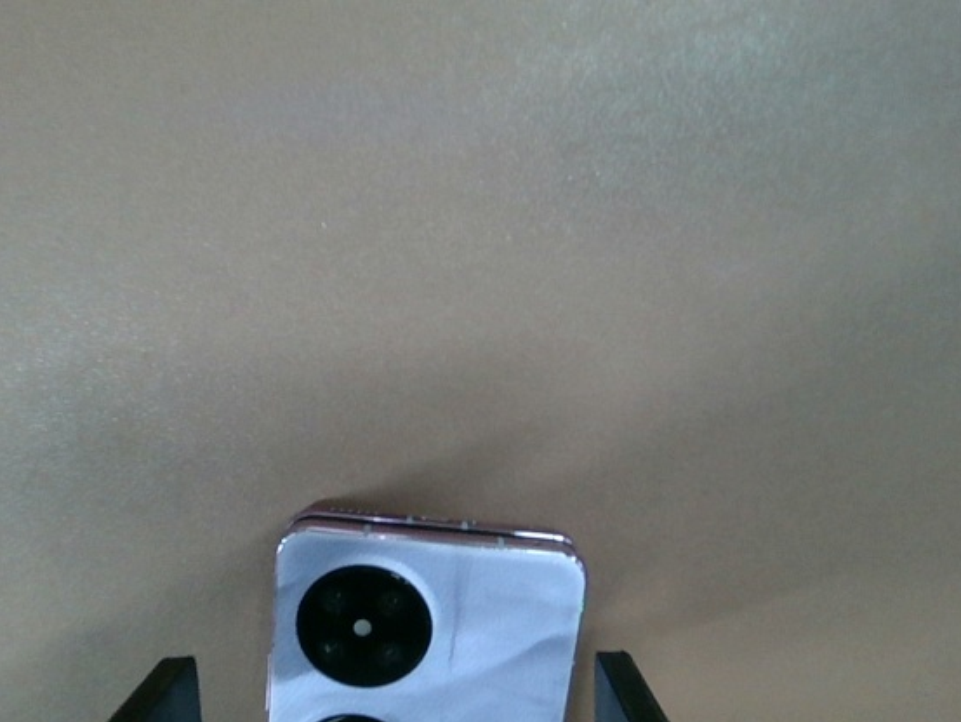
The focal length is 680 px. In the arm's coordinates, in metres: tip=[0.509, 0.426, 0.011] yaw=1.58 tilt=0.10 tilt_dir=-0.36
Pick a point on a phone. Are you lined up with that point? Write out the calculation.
Phone: at (424, 642)
Going straight down, the gripper lands at: (397, 665)
Offset right in the picture ~ 0.007 m
Offset up in the picture ~ 0.010 m
Picture right, in the arm's axes = (cos(yaw), sin(yaw)) = (cos(1.58), sin(1.58)) = (-0.009, 1.000)
Picture up, in the arm's axes = (-sin(yaw), cos(yaw)) = (-1.000, -0.009)
Move = offset right * picture right + offset up * picture up = 0.007 * (-0.009, 1.000) + 0.010 * (-1.000, -0.009) = (-0.010, 0.007) m
Goal = tip + move = (0.509, 0.426) + (-0.010, 0.007) = (0.499, 0.433) m
Distance to move = sqrt((-0.010)**2 + 0.007**2) = 0.012 m
Lined up (within 0.02 m)? 0.012 < 0.02, so yes
